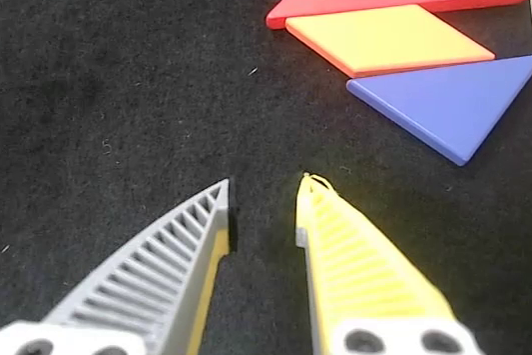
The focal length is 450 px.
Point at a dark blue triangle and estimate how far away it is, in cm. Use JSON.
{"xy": [450, 99], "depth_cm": 15.3}
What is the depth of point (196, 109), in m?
0.172
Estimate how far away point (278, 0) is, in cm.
18.2
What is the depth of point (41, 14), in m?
0.196
